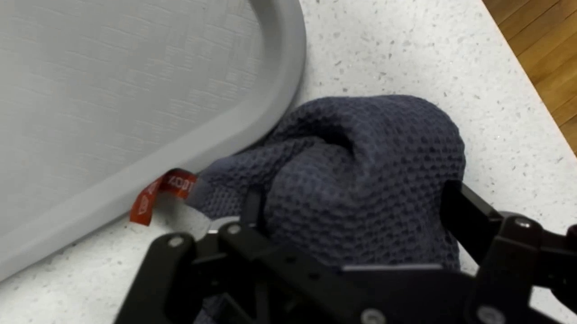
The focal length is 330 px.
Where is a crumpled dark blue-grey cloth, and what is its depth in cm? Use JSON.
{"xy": [396, 148], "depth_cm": 13.6}
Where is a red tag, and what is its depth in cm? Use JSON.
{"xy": [177, 182], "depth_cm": 16.9}
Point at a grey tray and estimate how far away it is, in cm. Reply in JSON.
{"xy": [135, 90], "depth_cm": 17.3}
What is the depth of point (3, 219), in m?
0.18
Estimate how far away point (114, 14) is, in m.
0.16
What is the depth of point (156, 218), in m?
0.19
